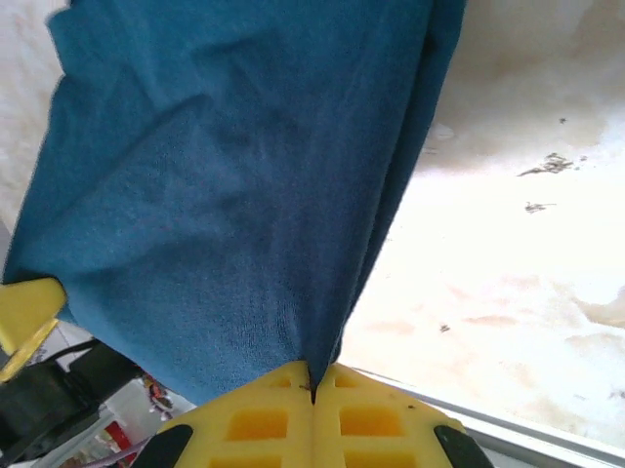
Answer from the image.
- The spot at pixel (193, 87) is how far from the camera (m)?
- 0.193 m
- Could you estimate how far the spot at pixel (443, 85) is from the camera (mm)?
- 136 mm
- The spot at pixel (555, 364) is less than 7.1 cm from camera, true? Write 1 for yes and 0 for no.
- 0
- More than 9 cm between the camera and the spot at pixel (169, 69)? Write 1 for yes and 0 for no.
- 1
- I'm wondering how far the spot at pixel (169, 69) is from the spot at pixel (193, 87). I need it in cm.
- 2.1 cm
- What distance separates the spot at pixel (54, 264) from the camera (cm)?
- 21.3 cm
